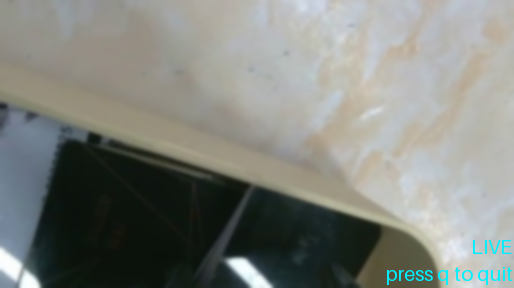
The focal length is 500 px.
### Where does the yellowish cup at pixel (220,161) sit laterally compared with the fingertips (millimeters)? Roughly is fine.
left: 8 millimeters

